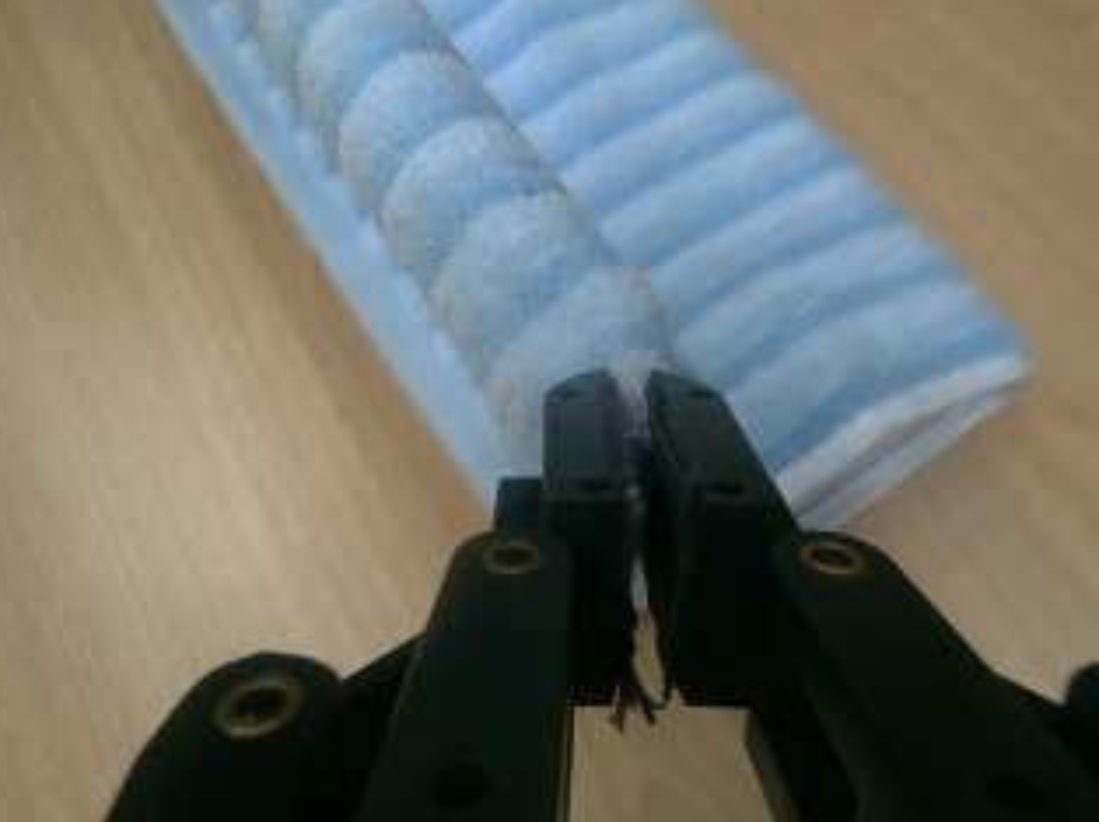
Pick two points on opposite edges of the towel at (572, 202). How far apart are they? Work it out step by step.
Real span: about 12.1 cm
Edges: (392, 362), (740, 53)
Span in the image = sqrt((740 - 392)^2 + (362 - 53)^2) = 465 px
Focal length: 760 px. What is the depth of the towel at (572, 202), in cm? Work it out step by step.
Depth = focal length * real span / span in the image = 760 * 12.1 / 465 = 19.8 cm
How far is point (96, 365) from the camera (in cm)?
18.7
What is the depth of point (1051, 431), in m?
0.178
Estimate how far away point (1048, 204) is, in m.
0.202
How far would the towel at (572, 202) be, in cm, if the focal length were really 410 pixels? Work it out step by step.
Depth = focal length * real span / span in the image = 410 * 12.1 / 465 = 10.7 cm
